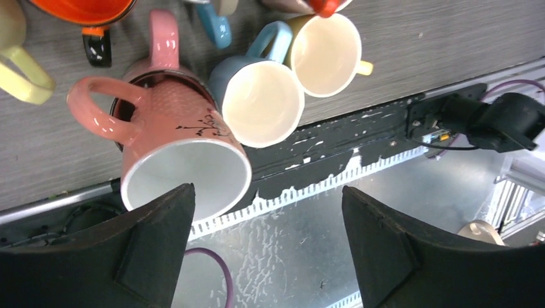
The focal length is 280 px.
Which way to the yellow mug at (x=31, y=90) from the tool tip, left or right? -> Pretty sure it's left.
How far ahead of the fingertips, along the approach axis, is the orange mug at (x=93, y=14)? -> 0.134m forward.
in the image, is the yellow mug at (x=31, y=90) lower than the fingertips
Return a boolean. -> False.
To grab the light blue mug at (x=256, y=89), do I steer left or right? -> Hmm, left.
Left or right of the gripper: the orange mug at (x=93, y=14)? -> That's left.
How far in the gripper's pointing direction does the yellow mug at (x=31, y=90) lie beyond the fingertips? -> Something like 0.081m.
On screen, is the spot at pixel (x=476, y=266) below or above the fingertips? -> In the picture, the spot at pixel (x=476, y=266) is below the fingertips.
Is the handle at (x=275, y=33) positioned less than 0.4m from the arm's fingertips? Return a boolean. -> True
